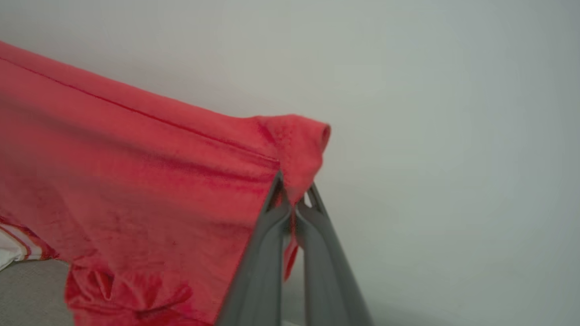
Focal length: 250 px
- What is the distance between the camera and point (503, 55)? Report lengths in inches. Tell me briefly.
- Measured from the camera, point (503, 55) is 6.4 inches away.
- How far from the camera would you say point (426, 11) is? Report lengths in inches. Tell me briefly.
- Measured from the camera, point (426, 11) is 6.2 inches away.
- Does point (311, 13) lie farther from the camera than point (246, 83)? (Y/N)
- N
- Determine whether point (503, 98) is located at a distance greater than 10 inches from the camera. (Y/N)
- N
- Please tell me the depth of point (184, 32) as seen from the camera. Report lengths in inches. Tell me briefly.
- Along the camera's viewing axis, point (184, 32) is 7.6 inches out.
